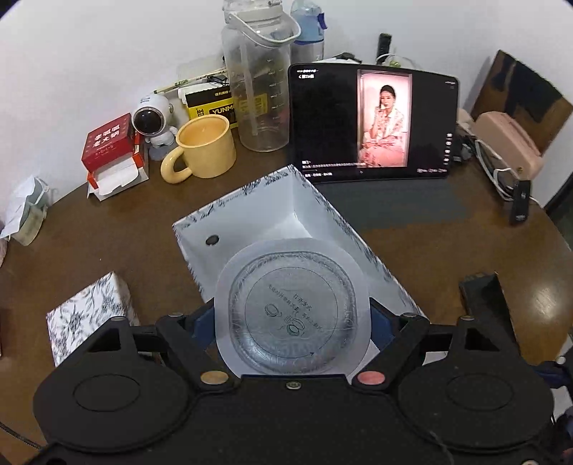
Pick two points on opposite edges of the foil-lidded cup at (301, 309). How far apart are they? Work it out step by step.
True span ≈ 7.4 cm
Opposite edges: (214, 309), (370, 309)
Span in pixels = 370 − 214 = 156 px
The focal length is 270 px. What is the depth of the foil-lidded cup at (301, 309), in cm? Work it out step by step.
Depth = focal length × true span / span in pixels = 270 × 7.4 / 156 = 12.8 cm
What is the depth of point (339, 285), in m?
0.12
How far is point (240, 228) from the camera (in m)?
0.34
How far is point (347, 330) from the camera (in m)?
0.12
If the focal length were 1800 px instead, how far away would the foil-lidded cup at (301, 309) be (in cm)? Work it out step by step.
Depth = focal length × true span / span in pixels = 1800 × 7.4 / 156 = 85.4 cm
